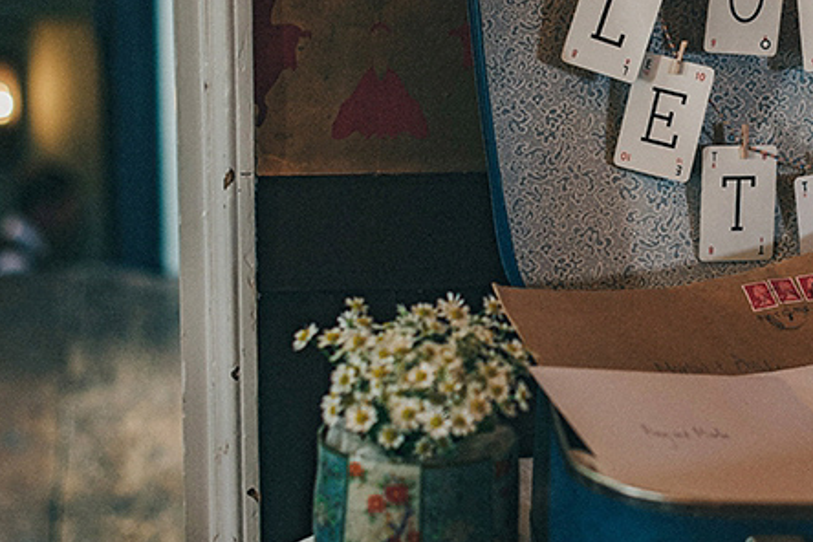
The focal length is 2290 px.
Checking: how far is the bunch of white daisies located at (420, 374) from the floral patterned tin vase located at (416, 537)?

approx. 0.10 m

